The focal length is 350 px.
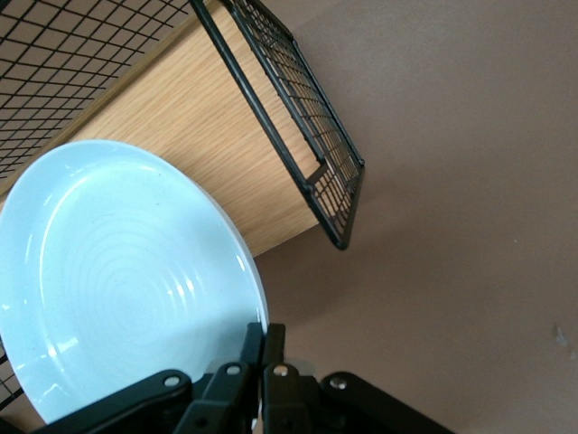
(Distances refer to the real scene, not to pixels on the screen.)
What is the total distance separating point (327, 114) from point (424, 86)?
0.100m

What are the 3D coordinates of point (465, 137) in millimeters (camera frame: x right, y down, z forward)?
(171, -79, 341)

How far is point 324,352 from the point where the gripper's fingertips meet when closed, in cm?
30.9

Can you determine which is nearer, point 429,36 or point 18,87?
point 18,87

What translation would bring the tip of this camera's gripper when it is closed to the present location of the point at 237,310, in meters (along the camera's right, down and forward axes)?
(-0.015, -0.016, 0.003)

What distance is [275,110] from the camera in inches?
8.62

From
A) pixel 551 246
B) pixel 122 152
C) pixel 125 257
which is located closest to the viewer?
pixel 122 152

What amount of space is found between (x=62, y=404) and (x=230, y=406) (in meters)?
0.163

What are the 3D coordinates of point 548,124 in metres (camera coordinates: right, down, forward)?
(0.240, -0.088, 0.322)

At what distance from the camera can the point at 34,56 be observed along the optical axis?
0.176m

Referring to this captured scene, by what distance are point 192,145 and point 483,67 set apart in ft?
0.901

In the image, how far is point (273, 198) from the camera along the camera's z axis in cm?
23.5

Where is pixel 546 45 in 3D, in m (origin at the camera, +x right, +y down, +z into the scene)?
(0.226, -0.152, 0.306)

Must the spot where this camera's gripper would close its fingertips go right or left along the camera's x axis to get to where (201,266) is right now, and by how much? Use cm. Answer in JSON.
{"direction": "left", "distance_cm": 3.3}

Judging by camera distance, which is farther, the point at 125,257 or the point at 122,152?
the point at 125,257

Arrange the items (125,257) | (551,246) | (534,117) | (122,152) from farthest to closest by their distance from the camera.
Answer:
1. (551,246)
2. (534,117)
3. (125,257)
4. (122,152)

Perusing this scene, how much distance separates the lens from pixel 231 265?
0.535ft

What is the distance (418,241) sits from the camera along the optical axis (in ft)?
1.249

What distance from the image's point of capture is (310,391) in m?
0.114

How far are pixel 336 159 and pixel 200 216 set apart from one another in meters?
0.111

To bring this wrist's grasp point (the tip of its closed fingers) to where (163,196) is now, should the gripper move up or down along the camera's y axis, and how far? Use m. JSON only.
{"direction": "up", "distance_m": 0.070}

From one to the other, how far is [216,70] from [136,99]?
0.202ft

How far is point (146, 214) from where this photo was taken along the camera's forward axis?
0.174m

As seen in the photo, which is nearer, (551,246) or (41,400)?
(41,400)

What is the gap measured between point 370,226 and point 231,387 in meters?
0.301

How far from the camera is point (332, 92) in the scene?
1.175 feet

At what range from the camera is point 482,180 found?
1.144ft
